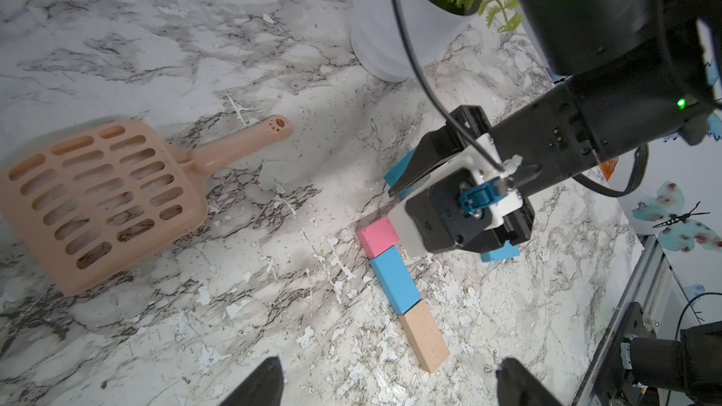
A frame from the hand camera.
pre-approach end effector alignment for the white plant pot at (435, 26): 45 mm right and 119 mm up
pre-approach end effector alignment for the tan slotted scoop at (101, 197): 190 mm left and 15 mm up
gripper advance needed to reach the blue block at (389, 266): 157 mm
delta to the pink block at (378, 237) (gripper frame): 10 mm left, 57 mm down and 172 mm forward
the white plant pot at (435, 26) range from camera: 262 mm
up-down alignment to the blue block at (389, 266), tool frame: 79 mm down
